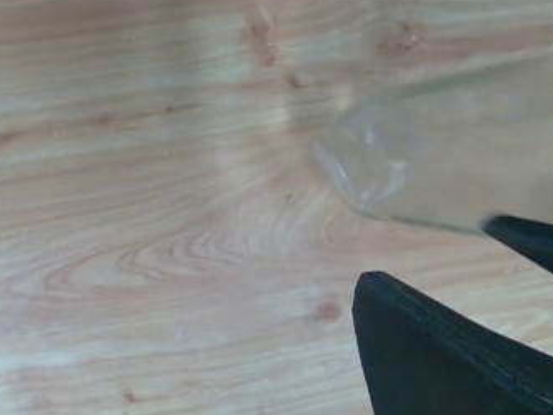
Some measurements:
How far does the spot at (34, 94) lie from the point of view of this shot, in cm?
37.5 centimetres.

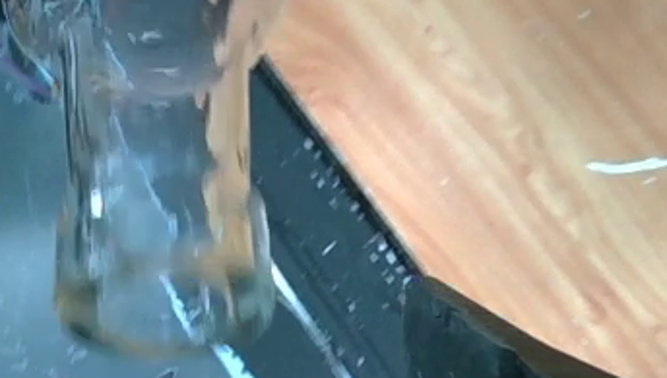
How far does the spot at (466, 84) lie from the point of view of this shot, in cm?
43.9 centimetres.

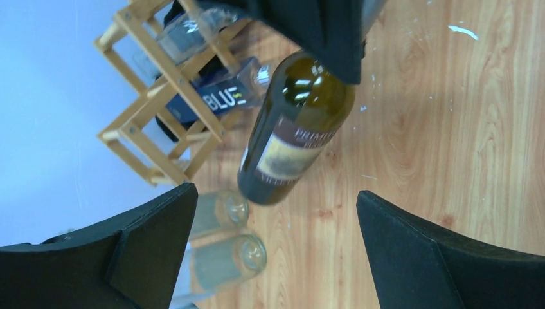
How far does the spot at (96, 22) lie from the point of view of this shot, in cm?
57.9 centimetres.

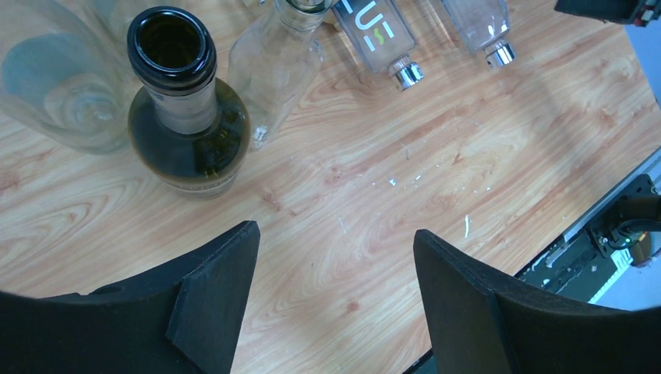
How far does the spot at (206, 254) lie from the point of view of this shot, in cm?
10.4 centimetres.

